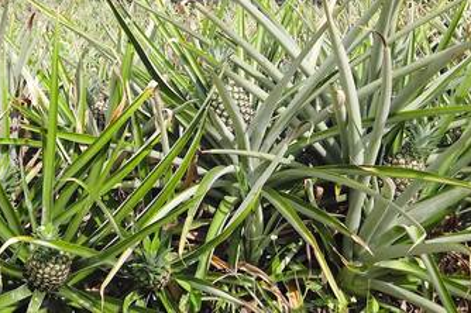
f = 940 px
Prompt: I need the width of the unripe green pineapple near (412, 152).
Response: About 8 cm, judging by the image.

Prompt: How far is the unripe green pineapple near (412, 152) from me, looking through this camera?
Response: It's about 258 cm away.

